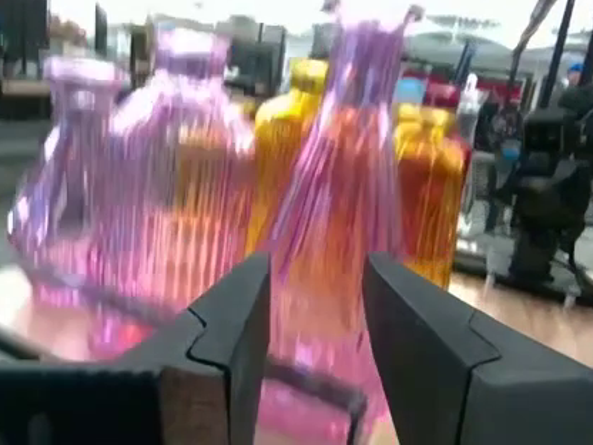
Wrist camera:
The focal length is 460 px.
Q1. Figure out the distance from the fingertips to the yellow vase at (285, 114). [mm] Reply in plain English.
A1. The yellow vase at (285, 114) sits 160 mm from the gripper's fingertips.

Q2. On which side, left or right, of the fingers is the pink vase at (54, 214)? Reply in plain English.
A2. Relative to the end effector, the pink vase at (54, 214) falls on the left.

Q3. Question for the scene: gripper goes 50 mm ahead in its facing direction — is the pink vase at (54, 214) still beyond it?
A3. yep

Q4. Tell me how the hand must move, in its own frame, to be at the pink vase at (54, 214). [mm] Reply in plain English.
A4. In the end effector's own frame, reaching the pink vase at (54, 214) takes a move of 109 mm left, 23 mm down and 89 mm forward.

